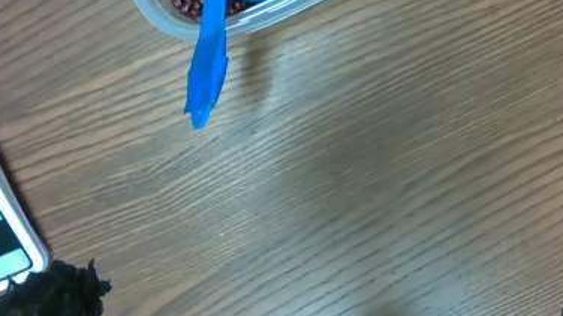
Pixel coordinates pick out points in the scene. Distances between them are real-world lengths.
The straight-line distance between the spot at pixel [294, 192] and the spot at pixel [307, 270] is 6 cm.
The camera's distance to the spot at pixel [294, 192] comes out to 37 cm.
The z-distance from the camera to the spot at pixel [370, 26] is 34 cm.
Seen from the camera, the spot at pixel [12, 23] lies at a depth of 36 cm.
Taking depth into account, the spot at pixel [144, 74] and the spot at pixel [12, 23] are 10 cm apart.
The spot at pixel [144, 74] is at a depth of 36 cm.
